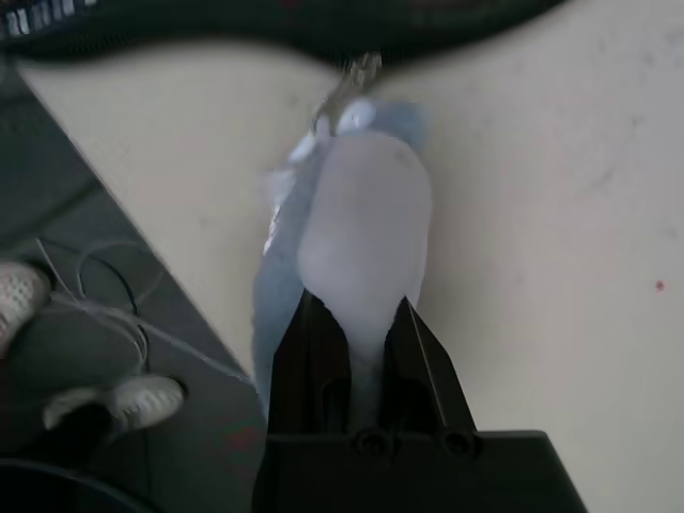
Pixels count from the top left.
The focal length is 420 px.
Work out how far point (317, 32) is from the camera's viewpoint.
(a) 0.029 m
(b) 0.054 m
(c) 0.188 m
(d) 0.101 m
c
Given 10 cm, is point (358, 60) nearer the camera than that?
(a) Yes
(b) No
b
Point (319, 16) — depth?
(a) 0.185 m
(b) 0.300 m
a
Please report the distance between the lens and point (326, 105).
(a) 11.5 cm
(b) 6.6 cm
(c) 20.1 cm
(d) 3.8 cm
c
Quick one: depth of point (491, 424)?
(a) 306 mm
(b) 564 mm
a
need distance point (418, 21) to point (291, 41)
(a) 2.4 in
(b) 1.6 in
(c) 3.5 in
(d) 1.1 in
a
